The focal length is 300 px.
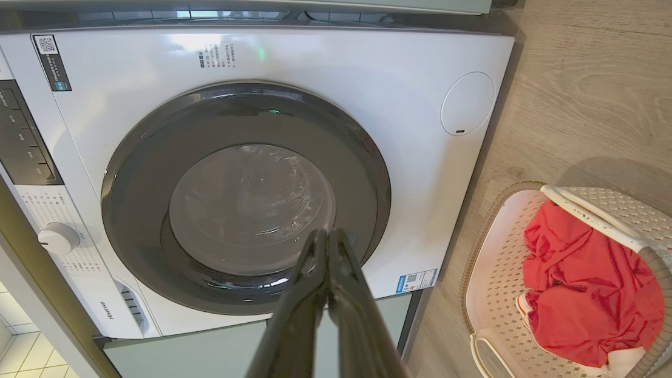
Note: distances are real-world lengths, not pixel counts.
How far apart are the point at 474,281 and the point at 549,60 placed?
38.4 centimetres

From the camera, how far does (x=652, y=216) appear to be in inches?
12.50

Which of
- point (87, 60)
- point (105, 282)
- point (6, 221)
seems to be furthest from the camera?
point (105, 282)

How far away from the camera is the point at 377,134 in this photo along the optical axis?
1.731 feet

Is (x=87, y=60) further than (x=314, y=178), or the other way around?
(x=314, y=178)

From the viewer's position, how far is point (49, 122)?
0.391 metres

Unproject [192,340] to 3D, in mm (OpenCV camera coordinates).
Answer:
(-339, 355, 678)

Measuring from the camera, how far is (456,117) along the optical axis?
55.7 cm

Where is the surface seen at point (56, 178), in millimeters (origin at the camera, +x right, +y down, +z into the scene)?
(-431, -17, 427)

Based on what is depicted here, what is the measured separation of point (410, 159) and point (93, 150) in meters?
0.523

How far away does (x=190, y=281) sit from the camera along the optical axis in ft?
1.830

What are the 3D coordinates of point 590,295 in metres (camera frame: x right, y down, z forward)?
(0.322, 0.135, 0.378)

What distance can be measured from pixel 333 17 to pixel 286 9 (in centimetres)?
7.0

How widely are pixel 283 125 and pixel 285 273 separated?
339mm

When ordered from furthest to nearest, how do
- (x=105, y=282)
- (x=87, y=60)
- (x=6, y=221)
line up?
1. (x=105, y=282)
2. (x=6, y=221)
3. (x=87, y=60)

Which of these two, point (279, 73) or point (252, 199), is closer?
point (279, 73)

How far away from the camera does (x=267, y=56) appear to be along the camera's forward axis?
1.391 ft

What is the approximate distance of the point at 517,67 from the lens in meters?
0.549

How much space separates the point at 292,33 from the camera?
421mm

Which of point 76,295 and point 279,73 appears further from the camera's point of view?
point 76,295

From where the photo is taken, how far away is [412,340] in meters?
1.026

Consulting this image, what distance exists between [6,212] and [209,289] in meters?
0.352

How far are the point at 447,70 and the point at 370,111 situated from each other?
14.8 centimetres
